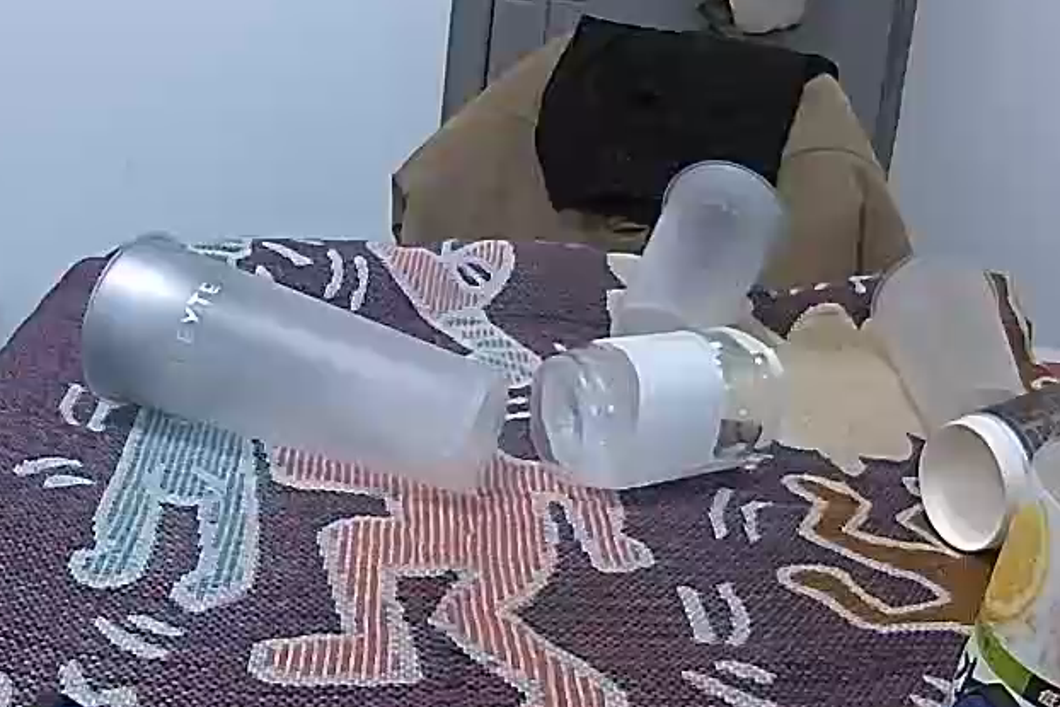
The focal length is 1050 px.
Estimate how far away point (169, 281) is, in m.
0.46
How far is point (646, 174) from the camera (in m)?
1.16
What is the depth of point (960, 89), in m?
1.75
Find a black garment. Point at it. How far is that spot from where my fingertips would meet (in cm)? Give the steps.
Where the fingertips would meet: at (515, 679), depth ≈ 13.1 cm
Black garment: at (636, 103), depth ≈ 116.2 cm
Ahead = object depth - fingertip depth = 116.2 - 13.1 = 103.1 cm
Right of the fingertips ≈ 13.6 cm
Down from the fingertips ≈ -38.2 cm
Straight-line distance = sqrt(ahead^2 + right^2 + down^2) = sqrt(103.1^2 + 13.6^2 + (-38.2)^2) = 110.8 cm
